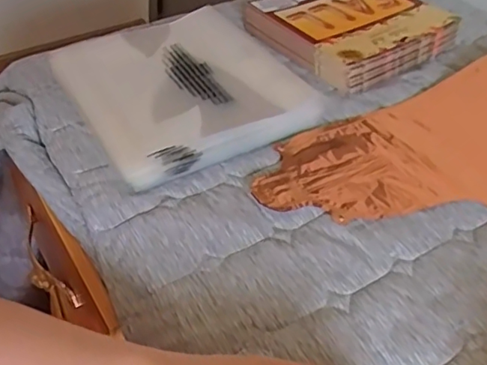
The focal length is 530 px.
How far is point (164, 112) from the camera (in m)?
0.533
